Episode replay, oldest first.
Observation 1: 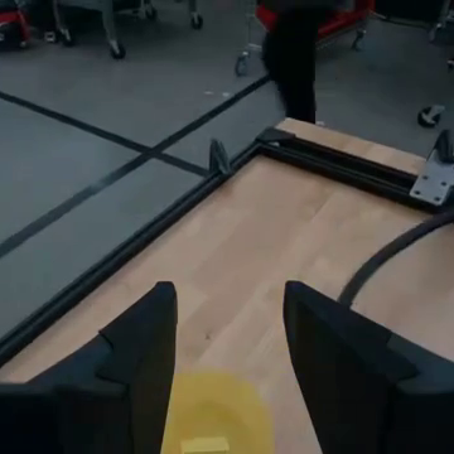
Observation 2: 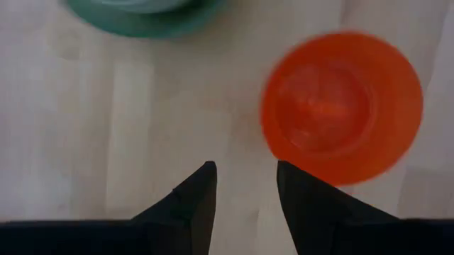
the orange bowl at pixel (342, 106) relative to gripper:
0.097 metres to the right / 0.002 metres up / 0.113 metres forward
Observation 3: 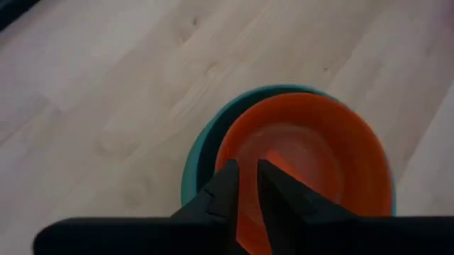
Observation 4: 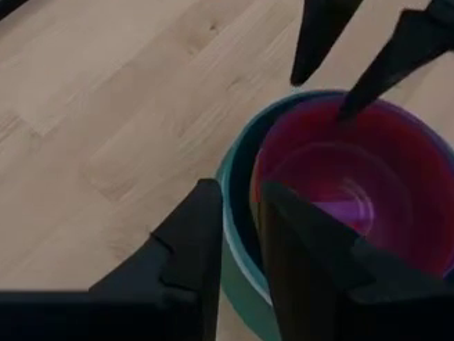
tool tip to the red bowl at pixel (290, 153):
0.183 metres
